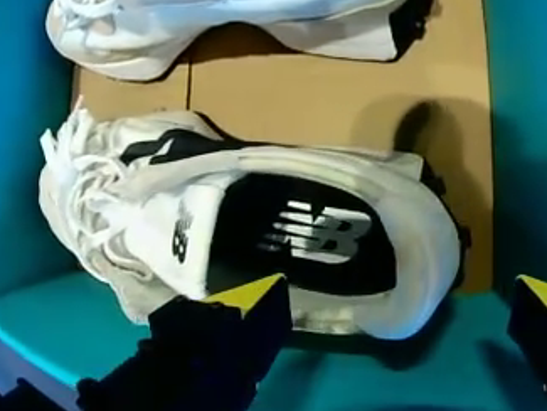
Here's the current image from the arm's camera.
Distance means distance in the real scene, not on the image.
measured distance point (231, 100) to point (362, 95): 3.6 inches
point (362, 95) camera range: 8.2 inches
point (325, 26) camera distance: 6.8 inches
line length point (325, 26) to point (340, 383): 6.9 inches
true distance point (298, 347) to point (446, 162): 5.5 inches
